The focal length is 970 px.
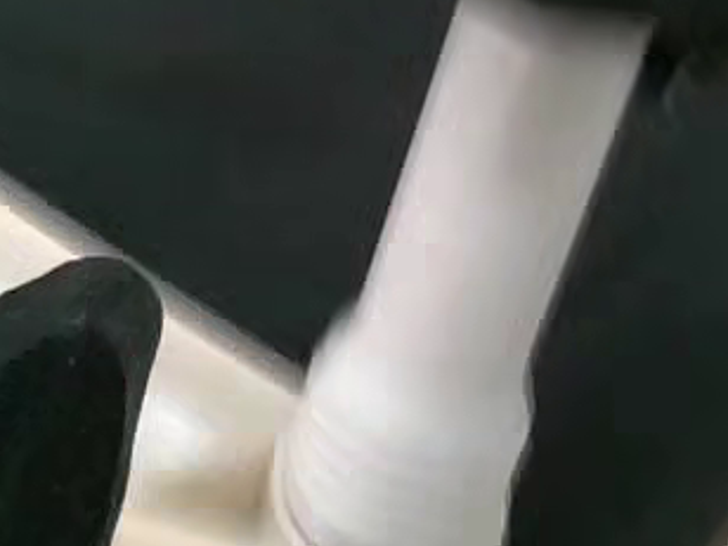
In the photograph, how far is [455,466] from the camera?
0.238m

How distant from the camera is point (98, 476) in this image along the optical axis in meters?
0.084

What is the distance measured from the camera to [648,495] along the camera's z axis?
1.039 ft

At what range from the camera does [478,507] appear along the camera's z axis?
248mm

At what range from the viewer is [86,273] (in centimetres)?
9.1

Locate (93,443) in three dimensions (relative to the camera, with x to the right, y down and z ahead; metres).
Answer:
(-0.023, 0.014, 0.083)

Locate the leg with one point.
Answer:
[507,190]

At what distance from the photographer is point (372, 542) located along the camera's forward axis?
0.246m

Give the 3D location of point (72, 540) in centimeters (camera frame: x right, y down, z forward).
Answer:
(-2.3, 2.1, 7.8)

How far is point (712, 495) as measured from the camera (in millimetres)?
318

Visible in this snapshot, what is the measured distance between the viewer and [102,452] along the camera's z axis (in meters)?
0.085
